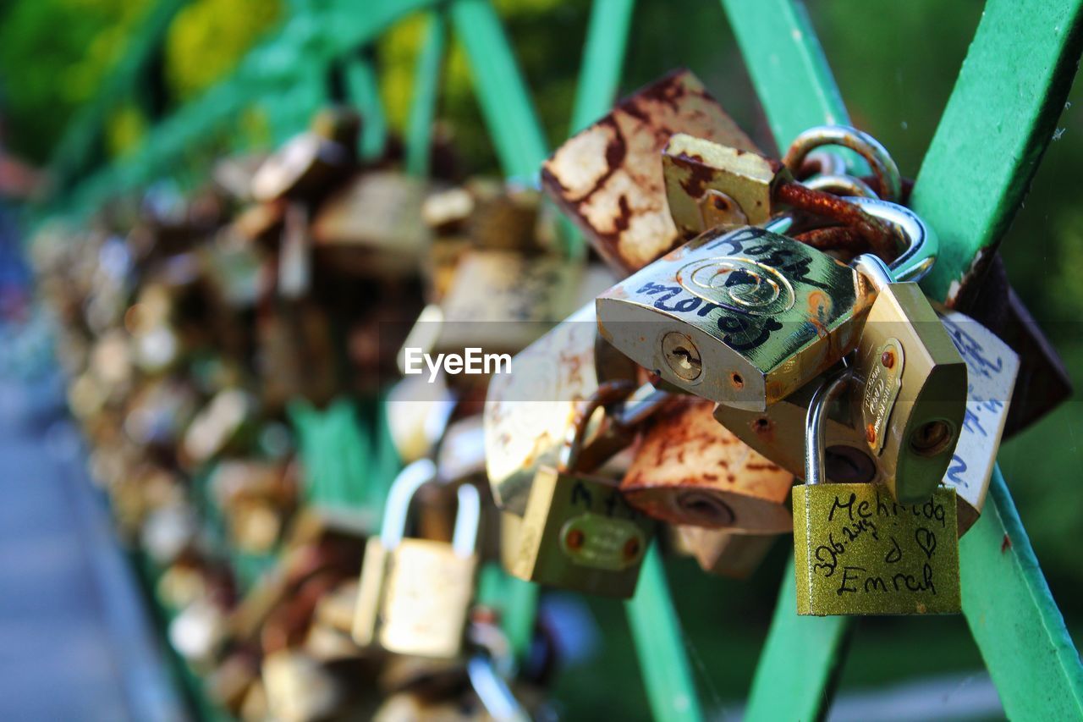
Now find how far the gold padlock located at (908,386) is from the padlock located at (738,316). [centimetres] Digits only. 3.8
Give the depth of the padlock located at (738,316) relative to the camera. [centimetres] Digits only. 35.5
